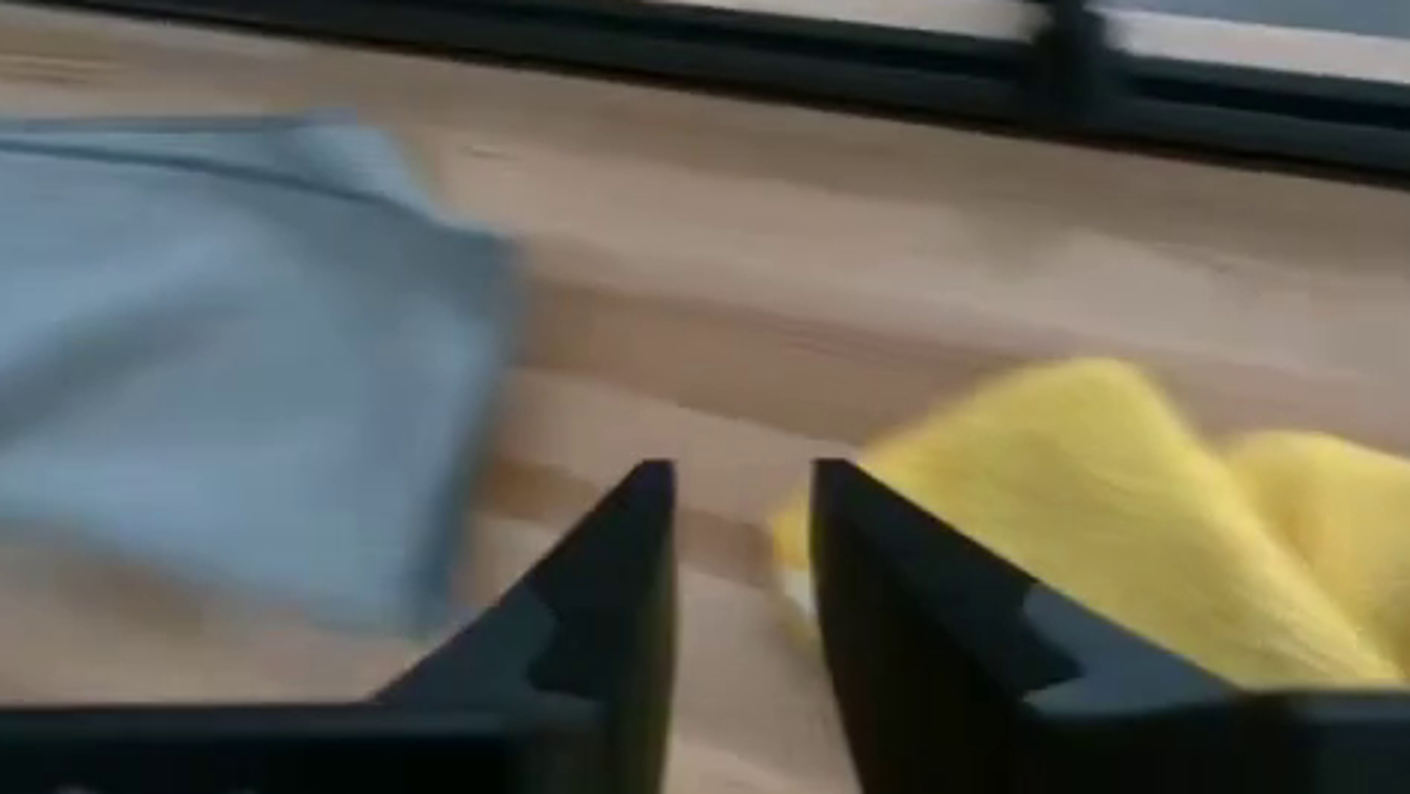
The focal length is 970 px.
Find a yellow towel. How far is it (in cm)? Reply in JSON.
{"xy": [1179, 527], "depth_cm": 22.8}
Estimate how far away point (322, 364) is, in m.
0.320
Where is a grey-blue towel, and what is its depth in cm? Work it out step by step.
Pixel: (108, 349)
Opposite edges: (56, 525), (150, 119)
Size in pixels = √((150 - 56)² + (525 - 119)²) = 417 px
Real size ≈ 15.0 cm
Distance = focal length · real size / size in pixels = 970 · 15.0 / 417 = 34.9 cm
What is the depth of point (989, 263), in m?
0.276
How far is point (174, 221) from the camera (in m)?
0.348
